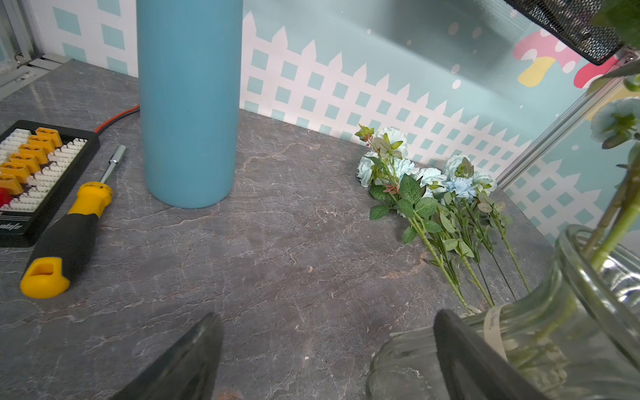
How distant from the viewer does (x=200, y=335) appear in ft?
0.273

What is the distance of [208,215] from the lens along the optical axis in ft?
0.978

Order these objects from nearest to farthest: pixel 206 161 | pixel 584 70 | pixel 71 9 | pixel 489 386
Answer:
pixel 489 386 < pixel 206 161 < pixel 71 9 < pixel 584 70

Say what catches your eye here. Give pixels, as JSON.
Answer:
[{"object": "glass vase", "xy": [541, 317]}]

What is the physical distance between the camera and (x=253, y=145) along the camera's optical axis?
16.62 inches

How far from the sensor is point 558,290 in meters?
0.113

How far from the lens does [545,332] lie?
0.121 metres

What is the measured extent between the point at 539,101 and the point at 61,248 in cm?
96.9

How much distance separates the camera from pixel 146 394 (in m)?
0.062

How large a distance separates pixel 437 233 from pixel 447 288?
0.270ft

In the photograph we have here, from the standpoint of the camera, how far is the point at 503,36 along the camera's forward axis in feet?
1.641

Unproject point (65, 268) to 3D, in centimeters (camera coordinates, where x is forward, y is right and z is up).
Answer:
(19.2, -19.8, -4.9)

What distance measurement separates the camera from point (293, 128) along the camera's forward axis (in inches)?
20.28

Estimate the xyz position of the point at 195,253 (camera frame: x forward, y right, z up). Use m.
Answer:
(0.262, -0.135, -0.054)

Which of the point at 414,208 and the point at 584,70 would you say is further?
the point at 584,70

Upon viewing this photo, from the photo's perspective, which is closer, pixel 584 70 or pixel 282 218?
pixel 282 218

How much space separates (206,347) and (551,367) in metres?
0.168

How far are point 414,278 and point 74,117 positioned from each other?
0.517 metres
